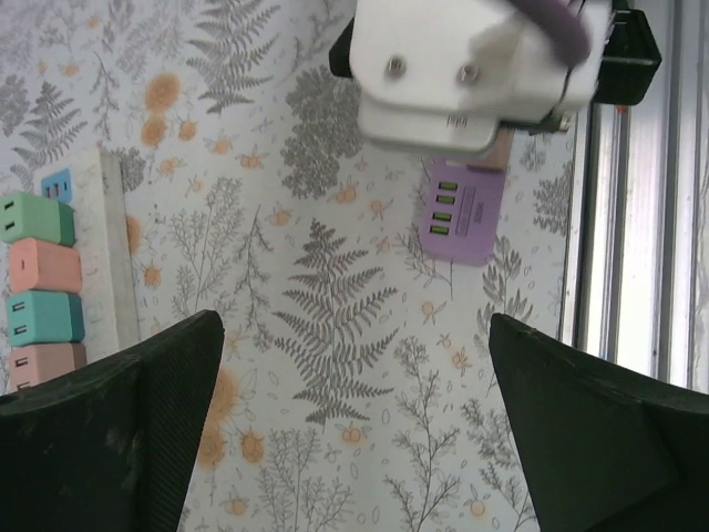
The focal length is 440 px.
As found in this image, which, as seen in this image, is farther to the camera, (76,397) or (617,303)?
(617,303)

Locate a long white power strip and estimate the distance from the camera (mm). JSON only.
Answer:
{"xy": [109, 255], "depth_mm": 371}

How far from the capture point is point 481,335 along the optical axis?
303 mm

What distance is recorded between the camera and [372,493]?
0.305m

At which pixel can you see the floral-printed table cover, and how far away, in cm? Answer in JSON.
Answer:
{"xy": [321, 277], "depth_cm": 34.3}

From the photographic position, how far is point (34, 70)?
48.1 cm

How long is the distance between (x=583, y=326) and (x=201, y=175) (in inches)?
13.11

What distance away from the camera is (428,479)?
0.297 meters

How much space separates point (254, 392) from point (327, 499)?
0.096m

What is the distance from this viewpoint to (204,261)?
1.235 feet

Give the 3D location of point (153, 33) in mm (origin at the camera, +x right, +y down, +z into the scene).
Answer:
(-202, -239, 440)

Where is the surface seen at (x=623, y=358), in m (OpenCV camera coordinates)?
(0.177, 0.059, 0.278)

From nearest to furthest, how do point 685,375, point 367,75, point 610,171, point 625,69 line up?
point 367,75 < point 625,69 < point 685,375 < point 610,171

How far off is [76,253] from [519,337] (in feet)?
1.261

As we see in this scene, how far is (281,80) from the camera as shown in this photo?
15.21 inches

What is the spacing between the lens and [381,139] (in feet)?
0.420

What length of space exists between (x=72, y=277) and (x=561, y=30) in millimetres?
391

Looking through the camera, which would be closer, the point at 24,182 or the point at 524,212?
the point at 524,212

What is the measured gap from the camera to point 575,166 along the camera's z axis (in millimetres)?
306

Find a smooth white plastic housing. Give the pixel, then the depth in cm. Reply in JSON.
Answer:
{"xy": [465, 67], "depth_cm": 11.6}
